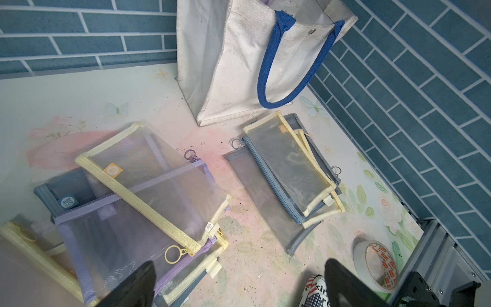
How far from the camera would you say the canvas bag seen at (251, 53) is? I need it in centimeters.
29.5 cm
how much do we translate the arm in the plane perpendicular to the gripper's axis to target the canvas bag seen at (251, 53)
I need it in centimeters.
right: 2.0 cm; up: 11.3 cm
